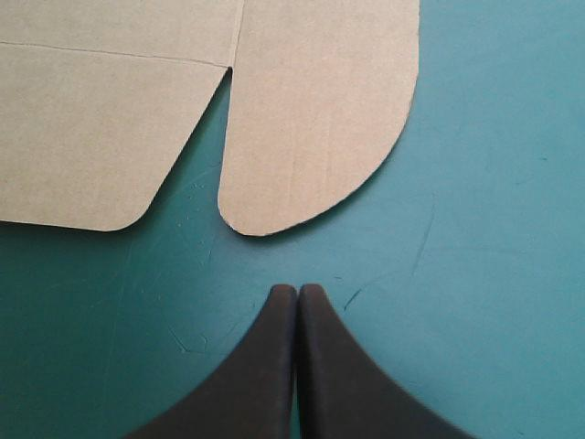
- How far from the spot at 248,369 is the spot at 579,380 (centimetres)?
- About 16.7 centimetres
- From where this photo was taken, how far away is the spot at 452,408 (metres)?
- About 0.180 metres
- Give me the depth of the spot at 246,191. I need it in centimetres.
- About 21.7 centimetres
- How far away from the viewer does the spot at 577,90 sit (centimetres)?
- About 22.1 centimetres
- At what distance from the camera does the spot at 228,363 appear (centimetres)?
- About 8.1 centimetres
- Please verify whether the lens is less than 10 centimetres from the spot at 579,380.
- No
